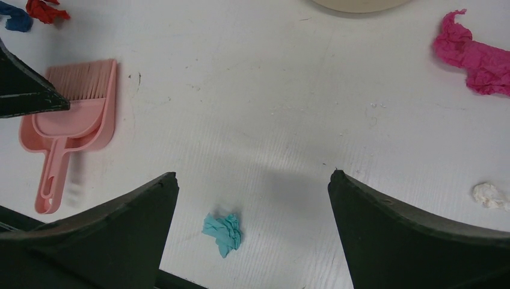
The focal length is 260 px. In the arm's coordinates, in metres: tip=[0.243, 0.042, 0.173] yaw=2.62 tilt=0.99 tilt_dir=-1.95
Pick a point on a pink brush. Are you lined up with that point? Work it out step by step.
Pink brush: pixel (59, 132)
Spot straight below the gripper: (279, 173)
Error right in the picture: about -0.301 m
Error up in the picture: about 0.053 m
Picture right, in the arm's axes = (cos(yaw), sin(yaw)) = (cos(2.62), sin(2.62)) = (-0.867, 0.498)
Picture up, in the arm's axes = (-sin(yaw), cos(yaw)) = (-0.498, -0.867)
Move = error right * picture right + error up * picture up = -0.301 * (-0.867, 0.498) + 0.053 * (-0.498, -0.867) = (0.235, -0.196) m
Target = tip + move = (0.243, 0.042) + (0.235, -0.196) = (0.478, -0.154) m
Length of the move = sqrt(0.235^2 + (-0.196)^2) = 0.306 m
Lined up (within 0.02 m)? 0.306 >= 0.02, so no
